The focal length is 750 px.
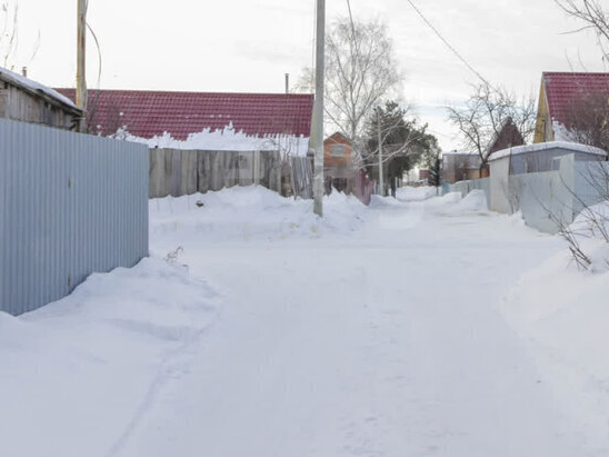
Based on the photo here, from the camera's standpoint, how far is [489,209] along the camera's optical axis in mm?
32648

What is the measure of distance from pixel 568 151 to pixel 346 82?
52.9 feet

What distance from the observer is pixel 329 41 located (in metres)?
38.4

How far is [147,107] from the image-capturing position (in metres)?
30.8

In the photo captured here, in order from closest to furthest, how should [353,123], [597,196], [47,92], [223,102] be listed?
[47,92] < [597,196] < [223,102] < [353,123]

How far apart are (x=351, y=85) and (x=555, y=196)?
69.9 feet

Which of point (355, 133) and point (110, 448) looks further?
point (355, 133)

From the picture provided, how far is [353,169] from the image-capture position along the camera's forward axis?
37.6 metres

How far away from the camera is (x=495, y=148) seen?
150 ft

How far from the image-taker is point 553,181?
1854cm

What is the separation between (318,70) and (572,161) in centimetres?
627

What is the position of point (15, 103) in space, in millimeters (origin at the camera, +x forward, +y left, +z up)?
(11071, 4200, 1812)

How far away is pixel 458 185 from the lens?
2279 inches

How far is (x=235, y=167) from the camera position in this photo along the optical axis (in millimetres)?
19685

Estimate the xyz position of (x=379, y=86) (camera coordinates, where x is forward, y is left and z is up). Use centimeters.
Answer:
(3897, -393, 744)

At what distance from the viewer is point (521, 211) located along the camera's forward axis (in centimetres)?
2203

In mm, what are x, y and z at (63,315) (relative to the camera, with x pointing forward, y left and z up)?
(6853, 2158, -778)

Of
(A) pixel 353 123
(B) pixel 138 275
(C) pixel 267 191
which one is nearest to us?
(B) pixel 138 275

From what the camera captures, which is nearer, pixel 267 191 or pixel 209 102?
pixel 267 191

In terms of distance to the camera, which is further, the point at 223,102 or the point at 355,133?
the point at 355,133

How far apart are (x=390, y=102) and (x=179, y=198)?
2890 cm

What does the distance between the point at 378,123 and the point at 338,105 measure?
603 centimetres

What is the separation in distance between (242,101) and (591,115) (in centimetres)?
1373
